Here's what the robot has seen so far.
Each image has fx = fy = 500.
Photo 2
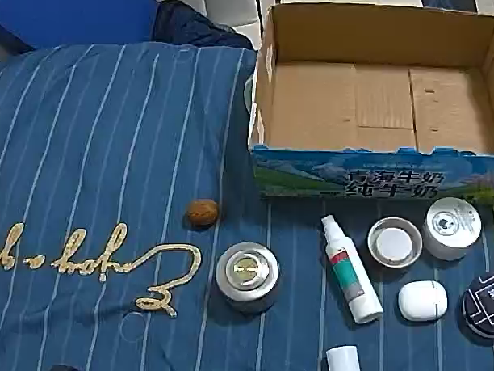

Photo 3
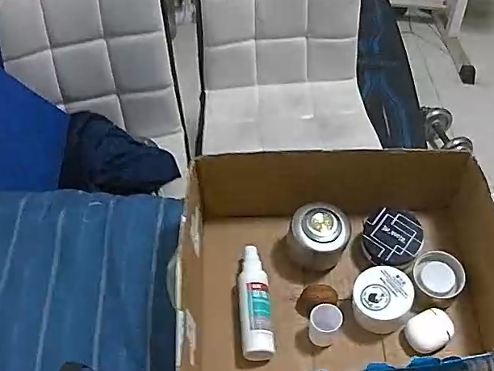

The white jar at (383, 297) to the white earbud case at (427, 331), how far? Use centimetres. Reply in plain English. Between the white jar at (383, 297) and the white earbud case at (427, 331), the distance is 6.1 centimeters.
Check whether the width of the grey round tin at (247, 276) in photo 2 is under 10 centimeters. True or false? true
